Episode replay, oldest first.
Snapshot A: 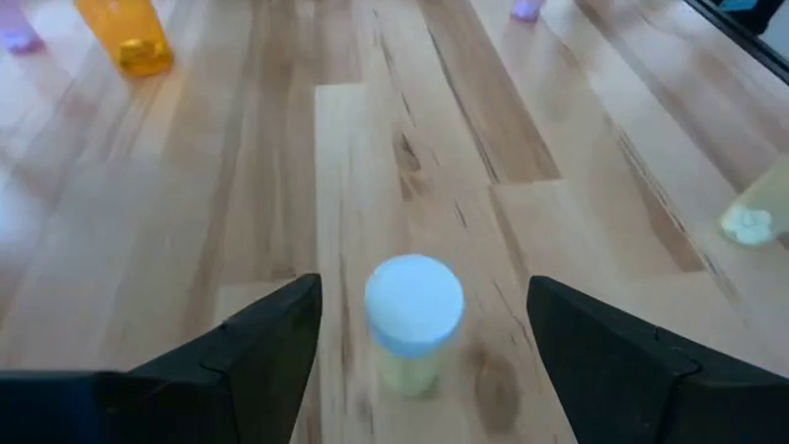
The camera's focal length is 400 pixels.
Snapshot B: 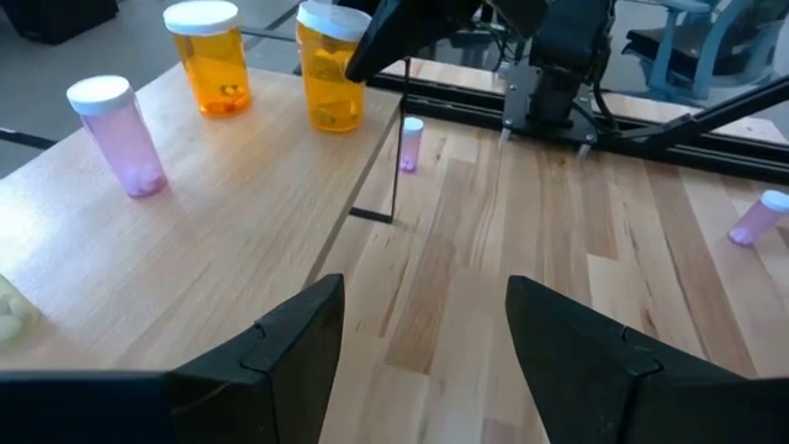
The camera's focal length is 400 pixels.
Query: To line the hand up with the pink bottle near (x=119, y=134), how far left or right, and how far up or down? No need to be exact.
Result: Just 15 cm to the left and 3 cm up.
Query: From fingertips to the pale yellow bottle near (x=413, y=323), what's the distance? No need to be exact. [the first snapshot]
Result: Something like 1 cm.
